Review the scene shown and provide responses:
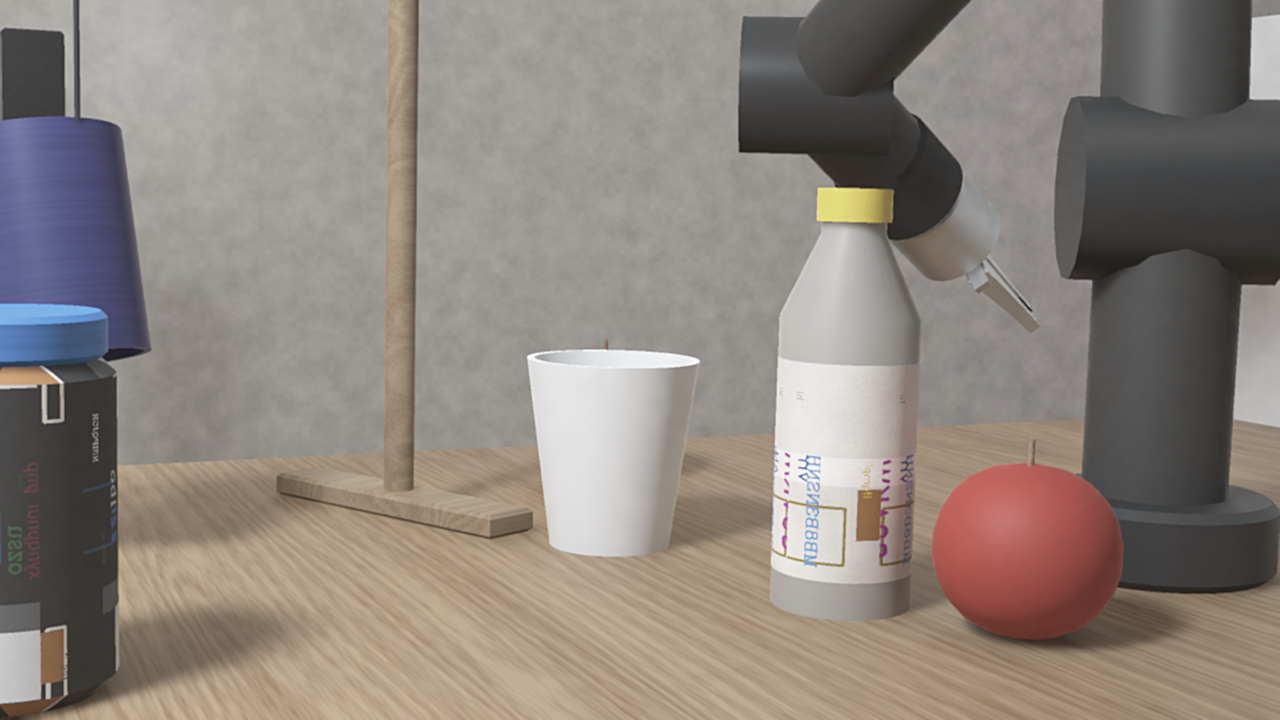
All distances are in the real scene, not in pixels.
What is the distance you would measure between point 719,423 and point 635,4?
1071mm

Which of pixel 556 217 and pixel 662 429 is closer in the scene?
pixel 662 429

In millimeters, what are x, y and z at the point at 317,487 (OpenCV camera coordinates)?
(-169, 67, 830)

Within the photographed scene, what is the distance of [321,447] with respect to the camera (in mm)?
3806

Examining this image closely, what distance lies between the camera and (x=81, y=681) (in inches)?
19.51

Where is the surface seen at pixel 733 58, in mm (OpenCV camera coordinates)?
(234, -754, 3962)

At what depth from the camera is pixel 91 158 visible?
65.7 cm

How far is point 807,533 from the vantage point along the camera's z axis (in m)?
0.626

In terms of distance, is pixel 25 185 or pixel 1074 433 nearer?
pixel 25 185

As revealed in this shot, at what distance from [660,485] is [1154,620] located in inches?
8.75

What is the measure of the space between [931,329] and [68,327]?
12.503 feet

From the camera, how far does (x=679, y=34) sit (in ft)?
12.863

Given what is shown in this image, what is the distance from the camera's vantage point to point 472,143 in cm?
382.0

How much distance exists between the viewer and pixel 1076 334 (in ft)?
14.059

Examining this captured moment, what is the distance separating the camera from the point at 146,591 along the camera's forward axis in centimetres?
64.2

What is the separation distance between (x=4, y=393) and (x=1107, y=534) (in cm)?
38.2

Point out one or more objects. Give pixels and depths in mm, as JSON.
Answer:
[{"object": "bottle", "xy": [846, 421], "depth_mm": 616}]
